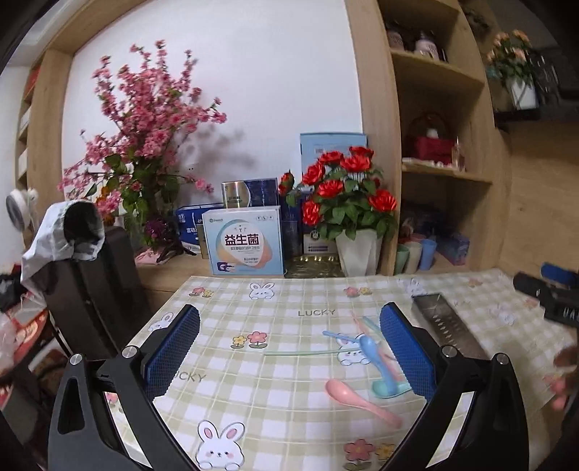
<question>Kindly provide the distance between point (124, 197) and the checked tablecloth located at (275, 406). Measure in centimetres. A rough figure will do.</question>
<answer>106 centimetres</answer>
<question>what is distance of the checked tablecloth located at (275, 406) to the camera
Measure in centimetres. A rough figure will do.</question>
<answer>28 centimetres</answer>
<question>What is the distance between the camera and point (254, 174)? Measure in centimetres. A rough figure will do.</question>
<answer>96 centimetres</answer>
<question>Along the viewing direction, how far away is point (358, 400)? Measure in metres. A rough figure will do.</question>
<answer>0.28 metres</answer>
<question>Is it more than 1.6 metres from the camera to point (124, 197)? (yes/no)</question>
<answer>no</answer>
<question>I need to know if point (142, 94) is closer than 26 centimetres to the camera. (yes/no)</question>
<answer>no</answer>
